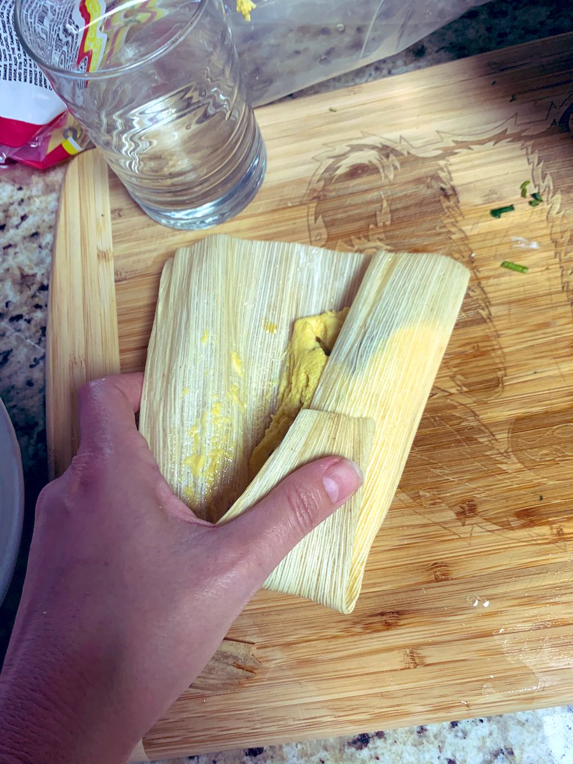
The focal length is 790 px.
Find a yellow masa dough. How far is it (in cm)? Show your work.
Location: (299, 377)
Opposite edges: (253, 474), (330, 311)
Span in the image = √((330 − 253)² + (474 − 311)²) = 180 px
Physical span ≈ 8.1 cm
Distance from the camera = focal length × physical span ÷ span in the image = 790 × 8.1 ÷ 180 = 35.5 cm
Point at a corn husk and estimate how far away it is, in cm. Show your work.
Location: (247, 370)
Opposite edges: (265, 584), (320, 251)
Span in the image = √((320 − 265)² + (584 − 251)²) = 338 px
Physical span ≈ 14.9 cm
Distance from the camera = focal length × physical span ÷ span in the image = 790 × 14.9 ÷ 338 = 34.8 cm
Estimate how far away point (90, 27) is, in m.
0.358
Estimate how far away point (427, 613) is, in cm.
32.2
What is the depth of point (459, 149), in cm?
38.3
